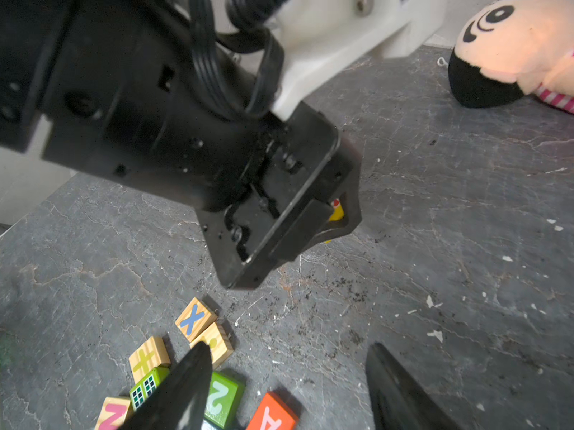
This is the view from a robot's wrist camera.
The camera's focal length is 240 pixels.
Question: the depth at the block at [273, 414]?
A. 12.1 cm
B. 18.6 cm
Answer: B.

Question: the depth at the surface at [187, 135]?
A. 7.2 cm
B. 15.4 cm
C. 3.4 cm
D. 1.6 cm
Answer: A.

Question: the depth at the surface at [448, 96]?
A. 48.5 cm
B. 19.9 cm
C. 31.0 cm
D. 12.7 cm
Answer: C.

Question: the depth at the surface at [252, 303]?
A. 24.9 cm
B. 53.9 cm
Answer: A.

Question: the depth at the surface at [180, 154]?
A. 7.4 cm
B. 4.6 cm
Answer: A.

Question: the depth at the surface at [413, 108]?
A. 31.8 cm
B. 17.5 cm
Answer: A.

